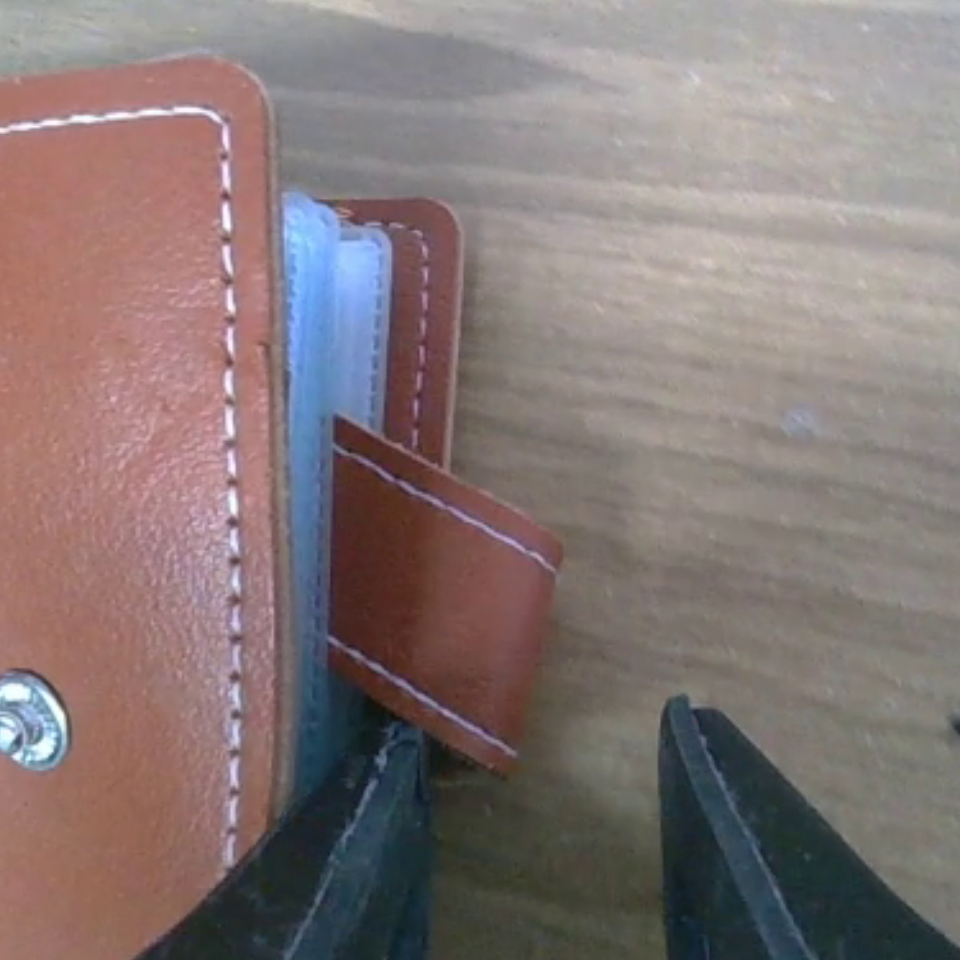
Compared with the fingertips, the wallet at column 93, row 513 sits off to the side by 0.037 meters left.
